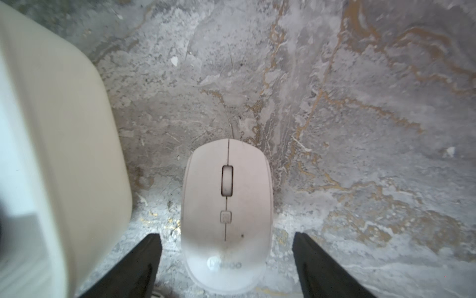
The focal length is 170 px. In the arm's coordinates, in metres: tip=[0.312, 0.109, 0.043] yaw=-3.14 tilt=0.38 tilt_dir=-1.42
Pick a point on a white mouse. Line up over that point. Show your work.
White mouse: at (227, 204)
Where the gripper would land: (229, 238)
Offset right in the picture: about -0.002 m
Offset up in the picture: about 0.018 m
Picture right, in the arm's axes = (cos(yaw), sin(yaw)) = (cos(-3.14), sin(-3.14)) = (-1.000, -0.002)
Picture up, in the arm's axes = (-sin(yaw), cos(yaw)) = (0.002, -1.000)
Move = offset right * picture right + offset up * picture up = -0.002 * (-1.000, -0.002) + 0.018 * (0.002, -1.000) = (0.002, -0.018) m
Goal = tip + move = (0.312, 0.109) + (0.002, -0.018) = (0.314, 0.091) m
Distance to move = sqrt(0.002^2 + (-0.018)^2) = 0.018 m
Already lined up (within 0.02 m)? 0.018 < 0.02, so yes
